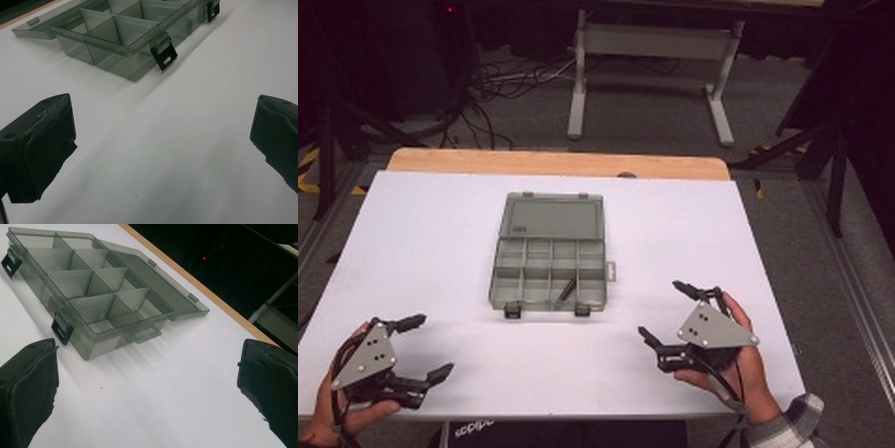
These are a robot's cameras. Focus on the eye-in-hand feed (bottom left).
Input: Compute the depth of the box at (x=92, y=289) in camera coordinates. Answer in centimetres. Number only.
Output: 27.9
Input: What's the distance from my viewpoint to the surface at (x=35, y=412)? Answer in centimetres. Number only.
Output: 6.9
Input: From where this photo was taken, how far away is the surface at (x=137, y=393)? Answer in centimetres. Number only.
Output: 22.3
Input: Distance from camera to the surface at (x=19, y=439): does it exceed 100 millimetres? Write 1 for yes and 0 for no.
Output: 0
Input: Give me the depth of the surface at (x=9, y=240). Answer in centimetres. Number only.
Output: 25.6
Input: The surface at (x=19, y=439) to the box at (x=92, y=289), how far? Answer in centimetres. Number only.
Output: 24.0
